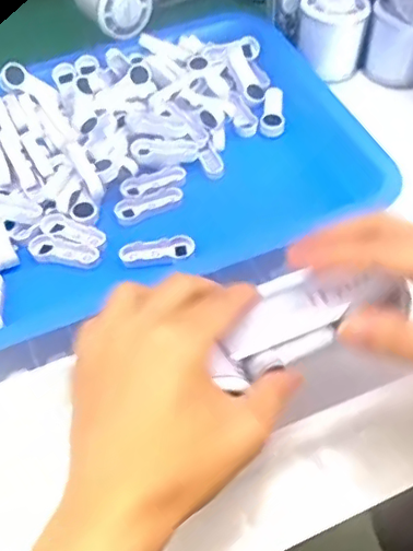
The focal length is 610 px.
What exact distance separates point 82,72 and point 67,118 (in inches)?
2.14

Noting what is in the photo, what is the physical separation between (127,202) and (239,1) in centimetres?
29.3

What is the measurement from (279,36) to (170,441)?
39.2 cm

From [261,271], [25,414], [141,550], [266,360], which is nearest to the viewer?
[141,550]

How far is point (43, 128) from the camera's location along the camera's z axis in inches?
18.55

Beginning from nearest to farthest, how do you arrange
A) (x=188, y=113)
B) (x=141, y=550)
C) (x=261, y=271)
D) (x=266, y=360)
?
(x=141, y=550) → (x=266, y=360) → (x=261, y=271) → (x=188, y=113)

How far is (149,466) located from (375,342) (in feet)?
0.381

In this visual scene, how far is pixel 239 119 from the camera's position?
0.496 meters

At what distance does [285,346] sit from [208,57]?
1.031 ft

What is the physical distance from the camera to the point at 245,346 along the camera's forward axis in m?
0.302

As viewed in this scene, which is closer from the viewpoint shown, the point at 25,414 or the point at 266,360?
the point at 266,360

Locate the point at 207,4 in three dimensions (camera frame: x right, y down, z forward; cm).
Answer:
(0.1, -27.3, 62.0)

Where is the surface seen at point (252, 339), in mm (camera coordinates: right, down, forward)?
(23, 32, 305)

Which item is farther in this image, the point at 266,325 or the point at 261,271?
the point at 261,271

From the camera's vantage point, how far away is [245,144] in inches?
19.06

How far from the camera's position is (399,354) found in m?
0.277

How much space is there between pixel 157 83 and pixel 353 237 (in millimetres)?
269

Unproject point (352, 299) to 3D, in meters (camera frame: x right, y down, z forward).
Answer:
(0.075, 0.012, 0.314)

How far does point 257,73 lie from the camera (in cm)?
52.1

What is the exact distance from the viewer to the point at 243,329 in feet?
0.998

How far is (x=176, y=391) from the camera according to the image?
248 mm

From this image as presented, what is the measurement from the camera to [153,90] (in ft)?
1.629

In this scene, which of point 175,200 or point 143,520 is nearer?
point 143,520
